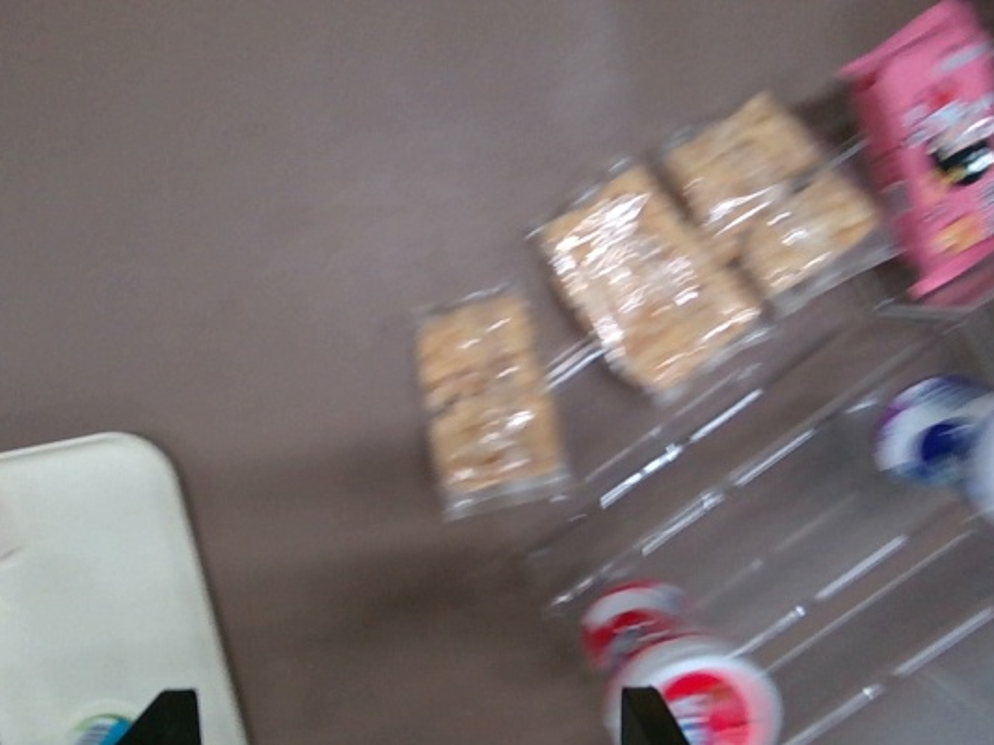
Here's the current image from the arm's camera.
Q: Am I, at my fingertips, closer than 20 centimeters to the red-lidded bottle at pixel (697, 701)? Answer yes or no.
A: yes
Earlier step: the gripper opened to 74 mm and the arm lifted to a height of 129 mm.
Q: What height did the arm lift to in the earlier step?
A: The arm lifted to a height of 129 mm.
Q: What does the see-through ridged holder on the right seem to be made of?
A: Clear plastic
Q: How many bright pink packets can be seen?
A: Just one
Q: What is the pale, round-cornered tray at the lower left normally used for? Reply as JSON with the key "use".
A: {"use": "holding or carrying items"}
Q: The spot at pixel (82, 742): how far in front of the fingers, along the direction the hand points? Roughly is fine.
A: Approx. 24 centimeters.
